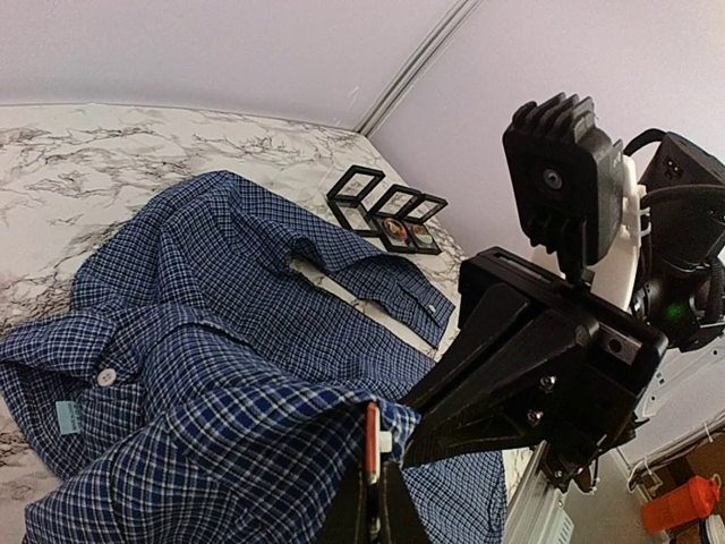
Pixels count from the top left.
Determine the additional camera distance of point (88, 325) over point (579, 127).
about 99 millimetres
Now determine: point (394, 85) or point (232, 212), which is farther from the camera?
point (394, 85)
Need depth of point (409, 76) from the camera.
about 786 millimetres
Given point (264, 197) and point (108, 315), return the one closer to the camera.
point (108, 315)
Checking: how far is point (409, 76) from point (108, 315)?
about 796 millimetres
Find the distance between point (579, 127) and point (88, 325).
about 261 millimetres
